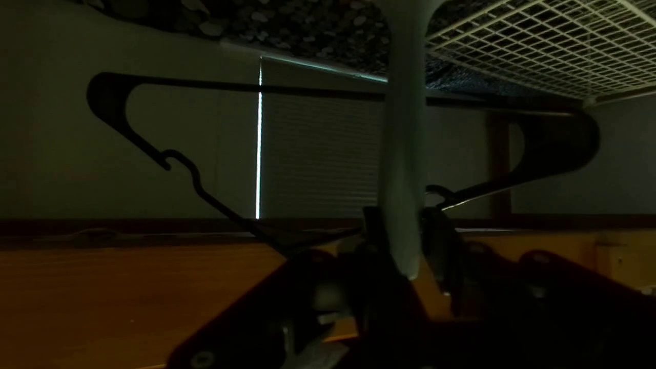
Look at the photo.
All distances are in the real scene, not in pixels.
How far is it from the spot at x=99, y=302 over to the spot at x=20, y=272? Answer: about 53 millimeters
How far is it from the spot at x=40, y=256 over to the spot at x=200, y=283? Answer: about 108 millimeters
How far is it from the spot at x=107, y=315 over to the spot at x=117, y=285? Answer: about 22 millimeters
